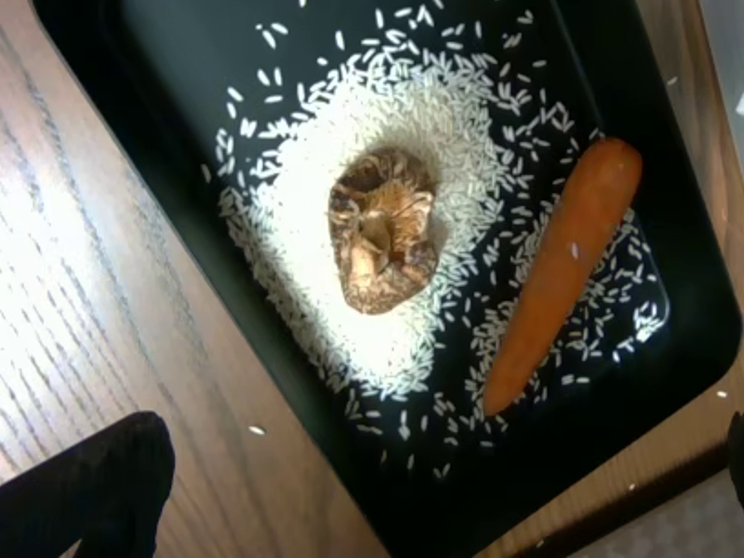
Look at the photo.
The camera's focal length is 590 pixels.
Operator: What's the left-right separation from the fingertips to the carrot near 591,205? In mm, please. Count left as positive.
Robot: -60
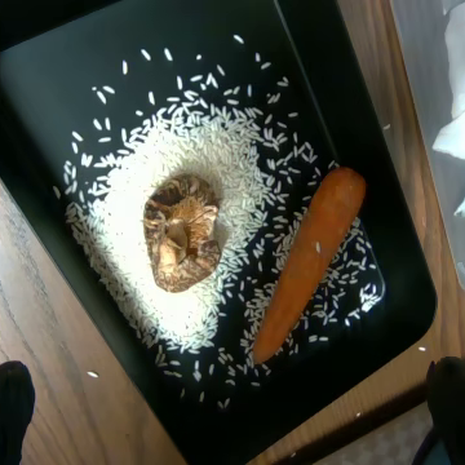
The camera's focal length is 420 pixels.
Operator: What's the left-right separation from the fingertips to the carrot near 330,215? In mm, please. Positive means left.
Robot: -60
